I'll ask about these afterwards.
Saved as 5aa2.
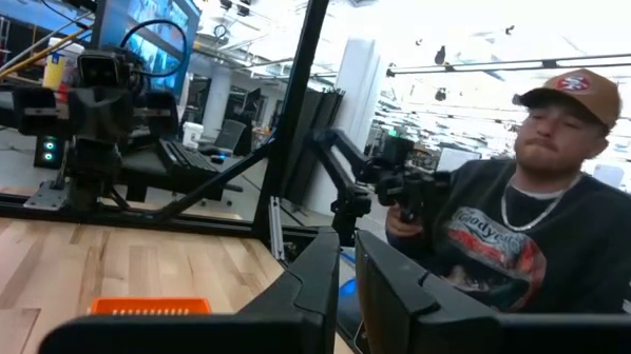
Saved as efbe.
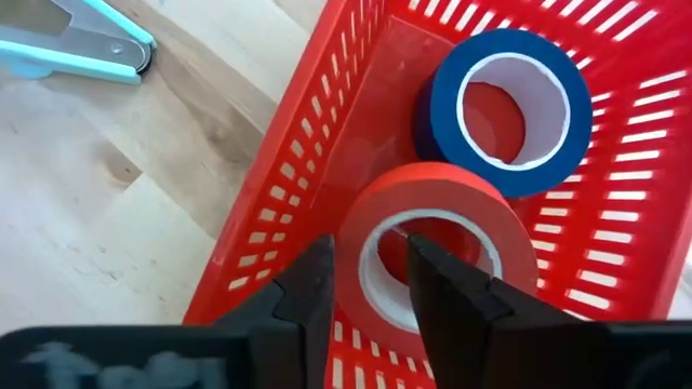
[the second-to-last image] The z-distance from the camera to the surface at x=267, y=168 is 68.6 centimeters.
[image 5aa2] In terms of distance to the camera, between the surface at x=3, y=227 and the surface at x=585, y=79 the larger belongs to the surface at x=585, y=79.
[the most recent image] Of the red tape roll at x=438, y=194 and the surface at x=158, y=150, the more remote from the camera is the surface at x=158, y=150.
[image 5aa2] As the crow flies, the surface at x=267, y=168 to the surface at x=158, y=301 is 38.1 centimeters.
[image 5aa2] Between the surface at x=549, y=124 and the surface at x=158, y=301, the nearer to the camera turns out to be the surface at x=158, y=301.
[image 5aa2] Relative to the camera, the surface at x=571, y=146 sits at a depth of 57.3 centimeters.
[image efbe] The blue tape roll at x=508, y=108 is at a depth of 14.8 centimeters.
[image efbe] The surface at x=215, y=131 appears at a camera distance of 14.3 centimeters.
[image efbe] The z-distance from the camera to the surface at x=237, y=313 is 6.1 centimeters.
